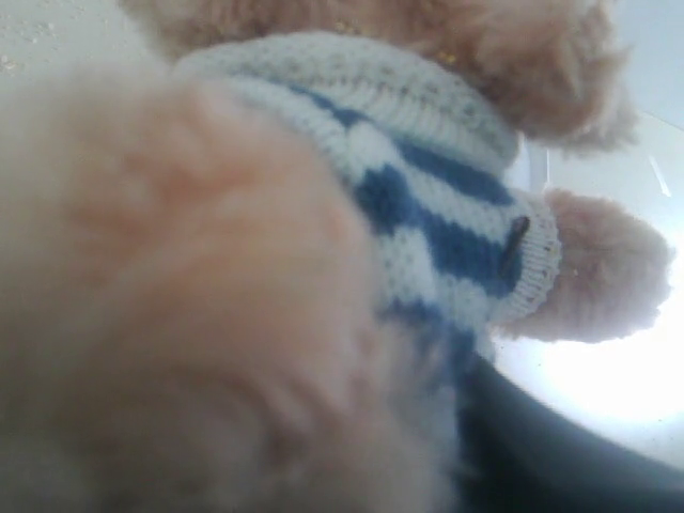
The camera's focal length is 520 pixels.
Can you tell if pixel (x=646, y=190) is closer to the camera than pixel (x=679, y=144)?
Yep.
In the actual world, pixel (x=679, y=144) is how far from pixel (x=646, y=190)? Tell me briefly.
That's roughly 36.7 cm.
